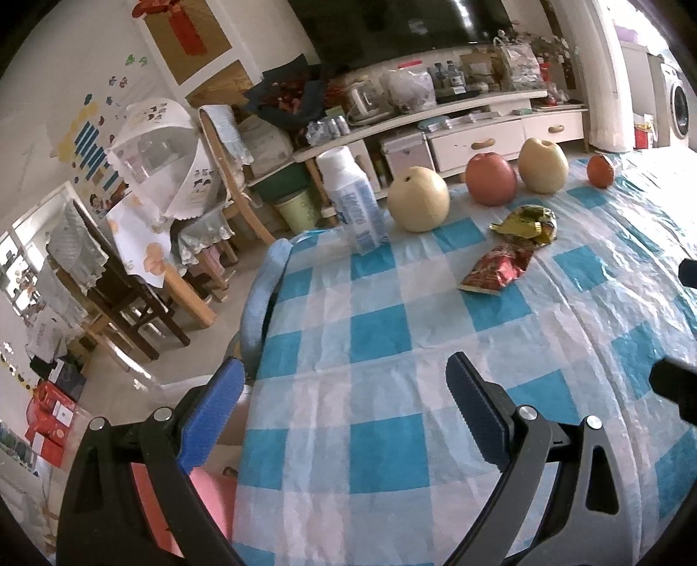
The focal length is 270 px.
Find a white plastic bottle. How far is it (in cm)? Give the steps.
Pixel: (353, 200)
Opposite edges: (334, 207), (372, 190)
Size in pixels = √((372 − 334)² + (207 − 190)²) = 42 px
True size ≈ 4.8 cm
Depth = focal length × true size / size in pixels = 270 × 4.8 / 42 = 30.9 cm
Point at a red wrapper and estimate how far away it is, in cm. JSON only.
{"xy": [497, 268], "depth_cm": 20.1}
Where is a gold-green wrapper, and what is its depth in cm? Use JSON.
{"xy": [527, 222], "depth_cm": 20.1}
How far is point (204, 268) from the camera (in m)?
1.372
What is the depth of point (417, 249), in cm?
30.5
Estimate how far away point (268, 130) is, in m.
1.201
